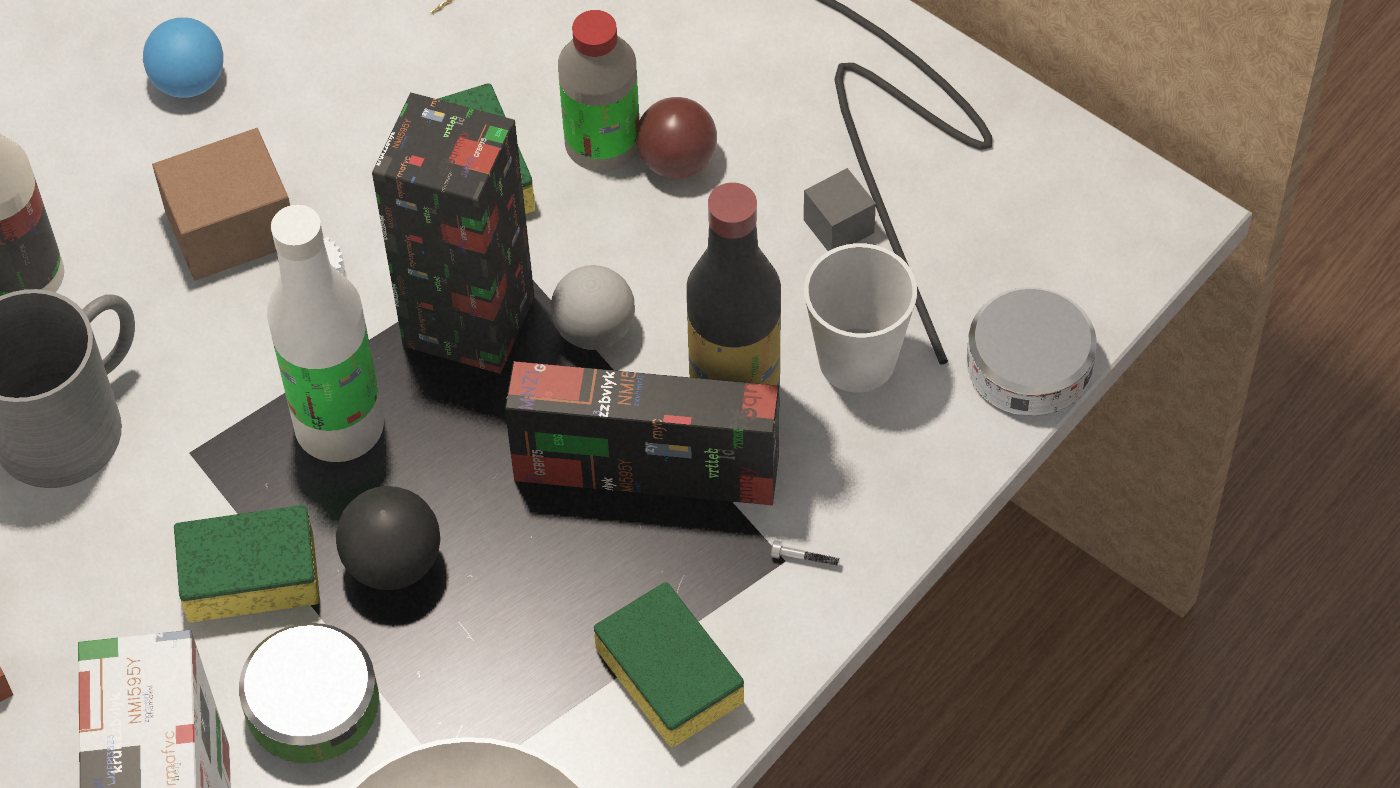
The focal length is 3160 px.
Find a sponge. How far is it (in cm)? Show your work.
Position in the image: (246, 563)
Opposite edges: (177, 573), (314, 553)
Size in the image = sqrt((314 - 177)^2 + (573 - 553)^2) = 138 px
Actual size ≈ 8.8 cm
Distance from the camera = focal length * actual size / size in the image = 3160 * 8.8 / 138 = 201.5 cm
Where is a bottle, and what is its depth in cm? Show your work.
Position in the image: (321, 344)
Opposite edges: (273, 342), (365, 323)
Size in the image = sqrt((365 - 273)^2 + (342 - 323)^2) = 94 px
Actual size ≈ 5.9 cm
Distance from the camera = focal length * actual size / size in the image = 3160 * 5.9 / 94 = 198.3 cm
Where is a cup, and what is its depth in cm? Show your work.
Position in the image: (859, 313)
Opposite edges: (831, 383), (874, 245)
Size in the image = sqrt((874 - 831)^2 + (383 - 245)^2) = 145 px
Actual size ≈ 9.7 cm
Distance from the camera = focal length * actual size / size in the image = 3160 * 9.7 / 145 = 211.4 cm
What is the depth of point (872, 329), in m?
2.135
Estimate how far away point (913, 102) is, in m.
2.236
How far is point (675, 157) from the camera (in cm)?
217.2
